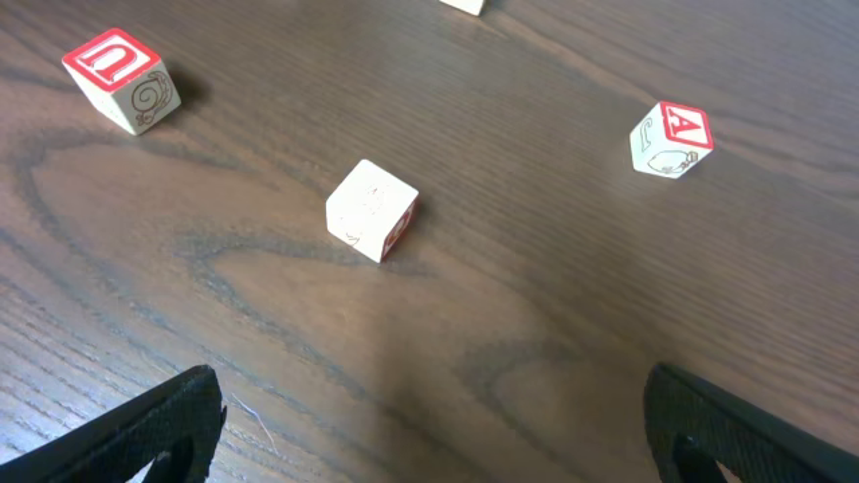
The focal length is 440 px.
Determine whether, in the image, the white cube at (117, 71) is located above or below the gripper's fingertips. Above.
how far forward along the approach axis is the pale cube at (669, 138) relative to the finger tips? 17 cm.
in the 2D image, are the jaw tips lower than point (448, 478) No.
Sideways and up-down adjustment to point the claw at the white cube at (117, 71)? Left: 14 cm and up: 6 cm.
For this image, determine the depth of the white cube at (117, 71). 19 cm.
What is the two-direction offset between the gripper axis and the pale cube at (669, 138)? Right: 13 cm and up: 2 cm.
